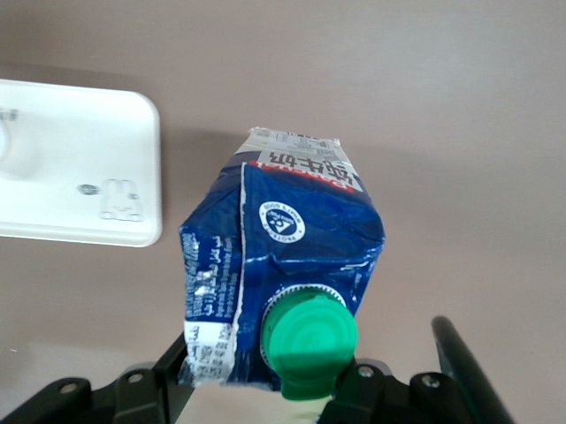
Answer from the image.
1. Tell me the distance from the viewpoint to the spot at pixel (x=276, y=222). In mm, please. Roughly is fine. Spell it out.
one hundred thirty-two millimetres
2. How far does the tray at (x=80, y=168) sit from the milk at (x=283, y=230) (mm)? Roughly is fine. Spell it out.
four hundred forty-nine millimetres
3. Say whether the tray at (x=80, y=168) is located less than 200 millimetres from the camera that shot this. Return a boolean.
false
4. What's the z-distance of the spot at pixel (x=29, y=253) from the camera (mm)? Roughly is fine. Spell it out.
five hundred twenty millimetres
